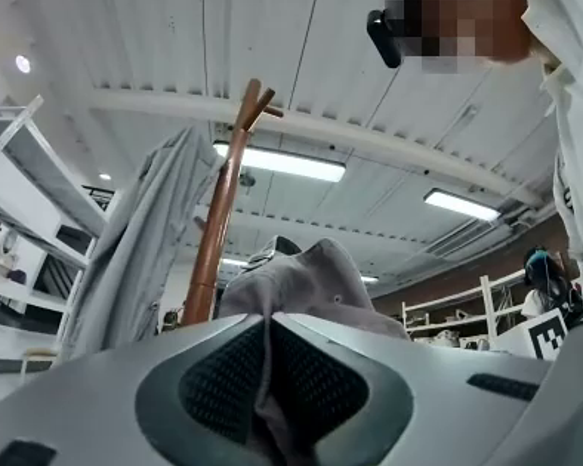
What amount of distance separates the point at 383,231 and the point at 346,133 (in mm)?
2469

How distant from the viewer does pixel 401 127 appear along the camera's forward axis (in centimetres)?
190.5

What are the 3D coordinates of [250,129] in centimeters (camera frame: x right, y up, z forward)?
(-7.6, 19.9, 39.4)

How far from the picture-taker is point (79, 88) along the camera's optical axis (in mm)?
1314

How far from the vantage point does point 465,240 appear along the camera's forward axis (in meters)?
3.583

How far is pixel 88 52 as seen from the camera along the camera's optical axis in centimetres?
111.3

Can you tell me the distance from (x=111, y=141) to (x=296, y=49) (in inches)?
92.65

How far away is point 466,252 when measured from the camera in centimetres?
397.7

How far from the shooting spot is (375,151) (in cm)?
197.6

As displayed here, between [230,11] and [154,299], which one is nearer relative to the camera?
[154,299]

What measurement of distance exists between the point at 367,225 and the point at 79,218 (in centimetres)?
394.8

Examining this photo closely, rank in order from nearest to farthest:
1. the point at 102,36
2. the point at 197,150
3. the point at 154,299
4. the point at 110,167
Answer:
the point at 154,299 → the point at 197,150 → the point at 102,36 → the point at 110,167

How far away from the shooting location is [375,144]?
1889 millimetres

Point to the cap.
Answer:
(299, 280)

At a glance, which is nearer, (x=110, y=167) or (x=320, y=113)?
(x=320, y=113)

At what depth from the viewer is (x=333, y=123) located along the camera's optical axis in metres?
1.845

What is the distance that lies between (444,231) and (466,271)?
1.222m

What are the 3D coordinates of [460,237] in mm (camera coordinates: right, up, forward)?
(2968, -153, 3526)
